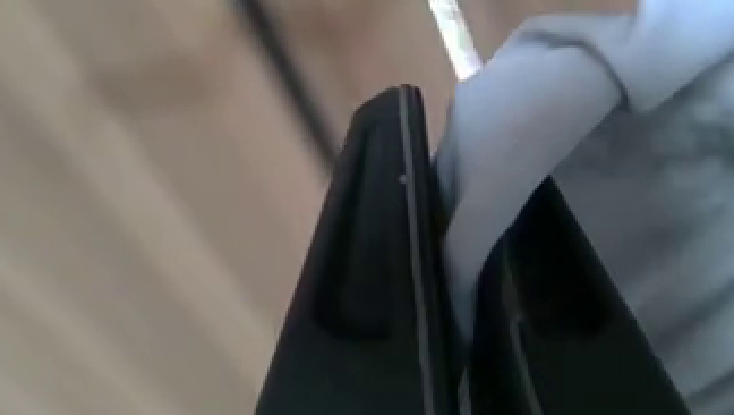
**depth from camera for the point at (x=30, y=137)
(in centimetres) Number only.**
76.7

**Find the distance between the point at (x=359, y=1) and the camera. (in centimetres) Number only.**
71.3

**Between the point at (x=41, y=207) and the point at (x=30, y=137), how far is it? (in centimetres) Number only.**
9.5

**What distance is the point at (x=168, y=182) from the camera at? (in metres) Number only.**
0.818

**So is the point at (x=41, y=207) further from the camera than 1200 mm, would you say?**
no

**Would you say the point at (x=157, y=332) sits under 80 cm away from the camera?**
no

